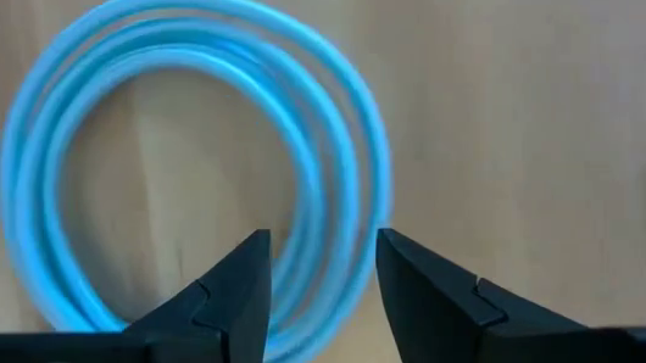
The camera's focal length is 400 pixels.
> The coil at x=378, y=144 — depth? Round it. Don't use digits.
Fourteen centimetres
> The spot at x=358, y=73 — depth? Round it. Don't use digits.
Fifteen centimetres
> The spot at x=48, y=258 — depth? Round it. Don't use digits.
Sixteen centimetres
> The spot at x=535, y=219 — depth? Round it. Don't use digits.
Fourteen centimetres
